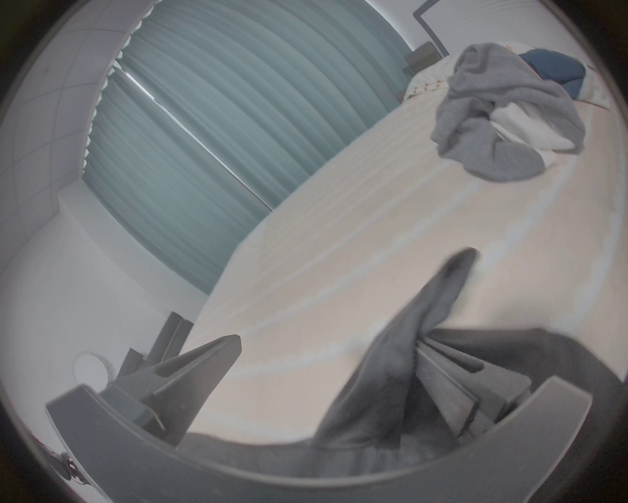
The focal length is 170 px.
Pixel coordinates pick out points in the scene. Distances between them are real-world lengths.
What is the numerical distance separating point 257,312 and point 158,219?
1.981 metres

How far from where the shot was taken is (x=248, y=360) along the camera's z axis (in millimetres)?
233

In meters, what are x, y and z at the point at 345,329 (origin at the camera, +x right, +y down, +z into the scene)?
(0.032, 0.078, 0.159)

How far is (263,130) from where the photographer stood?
1055 mm

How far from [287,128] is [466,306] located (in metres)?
1.373

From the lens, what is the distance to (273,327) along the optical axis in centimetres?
24.8

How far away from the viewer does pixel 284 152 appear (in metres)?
1.155

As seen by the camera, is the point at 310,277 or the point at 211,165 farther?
the point at 211,165

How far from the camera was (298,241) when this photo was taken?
15.69 inches

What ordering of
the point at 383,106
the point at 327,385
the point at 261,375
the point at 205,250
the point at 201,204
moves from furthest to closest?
1. the point at 205,250
2. the point at 201,204
3. the point at 383,106
4. the point at 261,375
5. the point at 327,385

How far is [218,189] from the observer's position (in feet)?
4.289

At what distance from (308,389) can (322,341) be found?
5.1cm

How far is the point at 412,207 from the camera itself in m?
0.198

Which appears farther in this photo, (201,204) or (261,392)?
(201,204)

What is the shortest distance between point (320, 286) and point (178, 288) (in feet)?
8.080

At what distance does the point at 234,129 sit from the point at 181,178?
26.58 inches

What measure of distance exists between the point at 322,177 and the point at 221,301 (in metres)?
0.658

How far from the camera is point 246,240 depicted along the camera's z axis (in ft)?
3.592

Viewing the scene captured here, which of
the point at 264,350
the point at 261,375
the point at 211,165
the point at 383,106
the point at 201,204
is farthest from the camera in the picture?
the point at 201,204

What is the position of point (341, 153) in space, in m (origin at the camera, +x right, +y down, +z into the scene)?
(0.145, -0.514, 0.806)

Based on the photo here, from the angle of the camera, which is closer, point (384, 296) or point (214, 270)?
point (384, 296)

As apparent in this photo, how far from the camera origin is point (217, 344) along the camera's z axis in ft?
0.237

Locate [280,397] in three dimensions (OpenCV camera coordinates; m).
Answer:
(-0.036, 0.161, 0.150)
